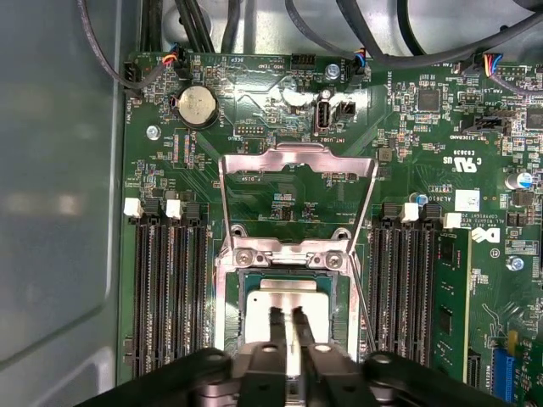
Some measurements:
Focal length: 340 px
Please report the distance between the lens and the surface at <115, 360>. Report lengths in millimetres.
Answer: 183 mm
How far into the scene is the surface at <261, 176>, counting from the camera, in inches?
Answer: 7.2 in
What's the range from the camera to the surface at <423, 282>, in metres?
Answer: 0.178 m
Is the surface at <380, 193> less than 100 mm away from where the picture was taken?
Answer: no
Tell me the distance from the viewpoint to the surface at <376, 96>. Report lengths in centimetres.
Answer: 18.2 cm
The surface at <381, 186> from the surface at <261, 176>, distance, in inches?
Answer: 2.6 in
